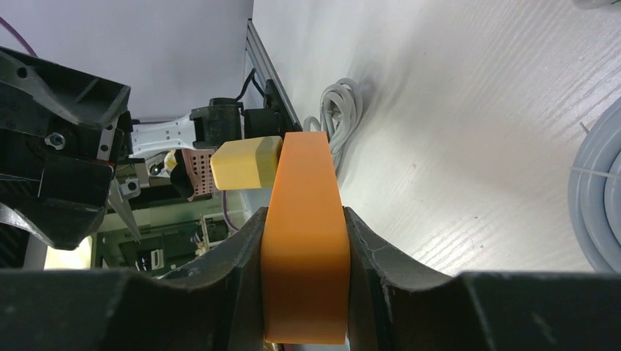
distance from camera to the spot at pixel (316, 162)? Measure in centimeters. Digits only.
17.7
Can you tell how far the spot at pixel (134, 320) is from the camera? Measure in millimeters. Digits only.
38
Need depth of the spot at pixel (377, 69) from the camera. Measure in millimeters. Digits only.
305
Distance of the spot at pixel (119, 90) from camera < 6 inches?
nope
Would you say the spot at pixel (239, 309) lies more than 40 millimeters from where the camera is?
yep
